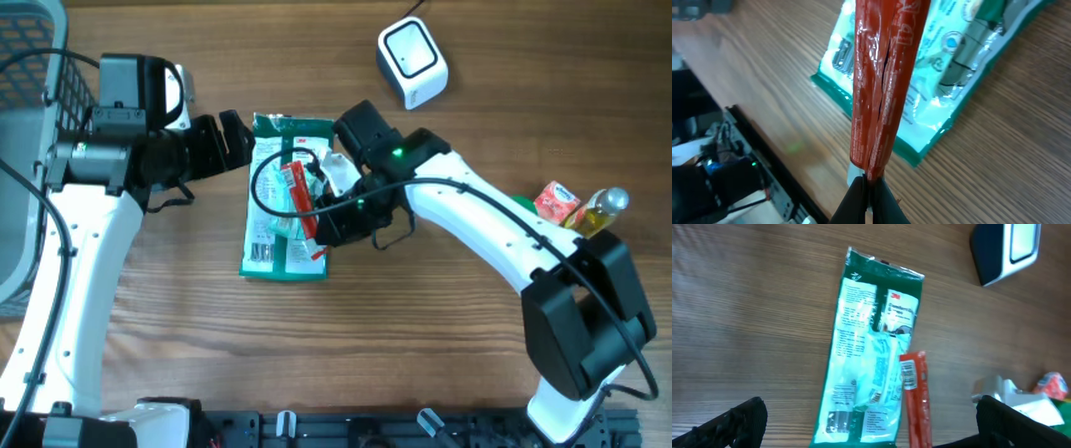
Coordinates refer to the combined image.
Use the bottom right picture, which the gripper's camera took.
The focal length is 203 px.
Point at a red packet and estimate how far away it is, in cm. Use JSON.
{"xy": [917, 404], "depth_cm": 23.4}
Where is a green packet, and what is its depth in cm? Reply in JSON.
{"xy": [871, 348], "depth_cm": 28.0}
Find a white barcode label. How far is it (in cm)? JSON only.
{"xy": [909, 375], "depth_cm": 23.3}
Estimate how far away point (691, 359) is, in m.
0.246
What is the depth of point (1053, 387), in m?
0.430
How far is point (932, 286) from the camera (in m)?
0.361
